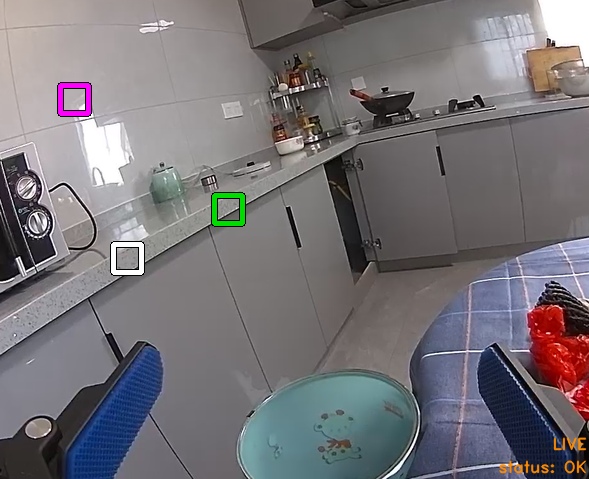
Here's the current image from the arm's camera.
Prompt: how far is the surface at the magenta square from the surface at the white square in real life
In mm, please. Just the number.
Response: 879

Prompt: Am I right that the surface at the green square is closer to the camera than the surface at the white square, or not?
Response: No.

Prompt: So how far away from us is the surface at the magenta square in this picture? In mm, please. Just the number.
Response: 1216

